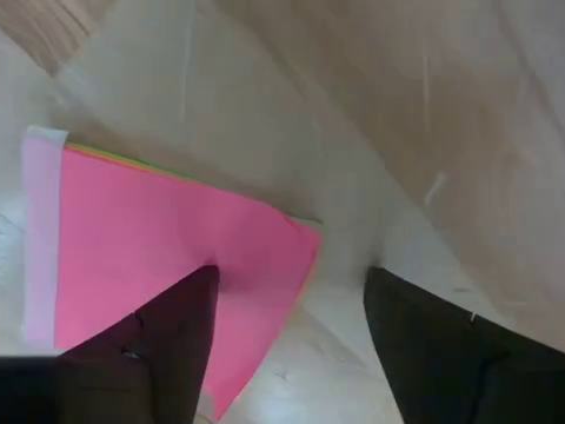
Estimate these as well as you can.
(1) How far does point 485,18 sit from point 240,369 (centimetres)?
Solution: 11.7 centimetres
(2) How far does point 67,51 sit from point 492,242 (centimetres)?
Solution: 11.0 centimetres
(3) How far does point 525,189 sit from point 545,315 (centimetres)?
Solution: 4.4 centimetres
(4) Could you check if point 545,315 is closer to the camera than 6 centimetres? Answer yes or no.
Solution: no
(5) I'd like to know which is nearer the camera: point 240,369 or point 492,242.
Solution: point 492,242
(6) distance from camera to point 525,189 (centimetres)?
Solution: 9.3 centimetres
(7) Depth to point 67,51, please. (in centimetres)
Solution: 7.8 centimetres
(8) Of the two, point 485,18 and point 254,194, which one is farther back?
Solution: point 254,194
